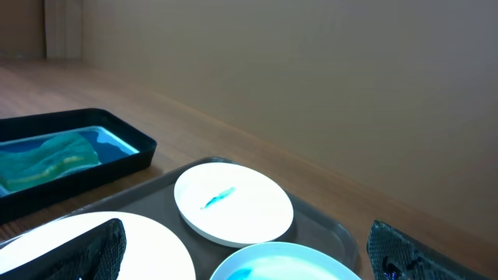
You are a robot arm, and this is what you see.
1. How far is the green sponge from my fingertips?
Roughly 0.368 m.
